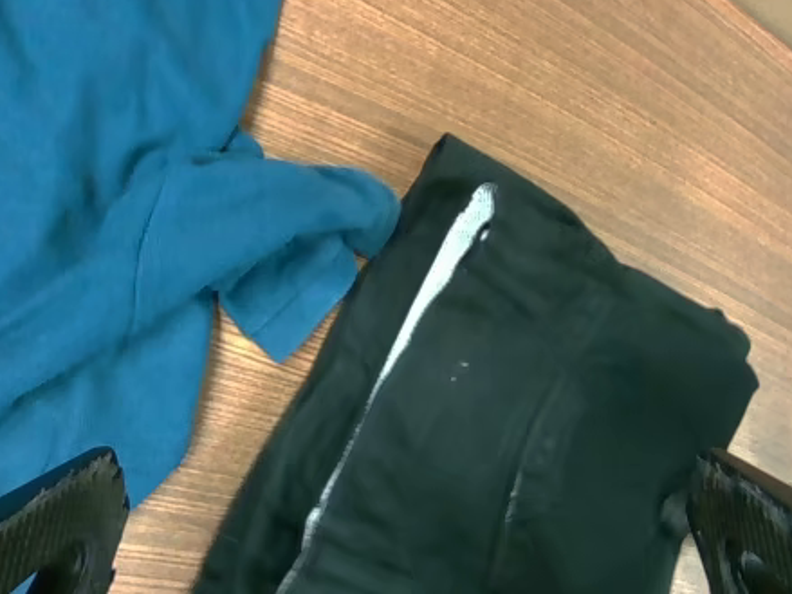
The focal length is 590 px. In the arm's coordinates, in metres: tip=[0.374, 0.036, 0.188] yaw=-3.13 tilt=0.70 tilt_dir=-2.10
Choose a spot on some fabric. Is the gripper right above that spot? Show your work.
Fabric: pixel (486, 461)
Where the gripper would land: (238, 390)
Gap right in the image ≈ 0.137 m
Gap up in the image ≈ -0.042 m
Image right, in the arm's axes = (cos(yaw), sin(yaw)) = (cos(-3.13), sin(-3.13)) = (-1.000, -0.012)
Image up, in the arm's axes = (-sin(yaw), cos(yaw)) = (0.012, -1.000)
Move = gap right · image right + gap up · image up = 0.137 · (-1.000, -0.012) + (-0.042) · (0.012, -1.000) = (-0.138, 0.040) m
New position = tip + move = (0.374, 0.036) + (-0.138, 0.040) = (0.236, 0.076) m
Length of the move = √((-0.138)² + 0.040²) = 0.144 m
Lined up (within 0.02 m)? 0.144 ≥ 0.02, so no
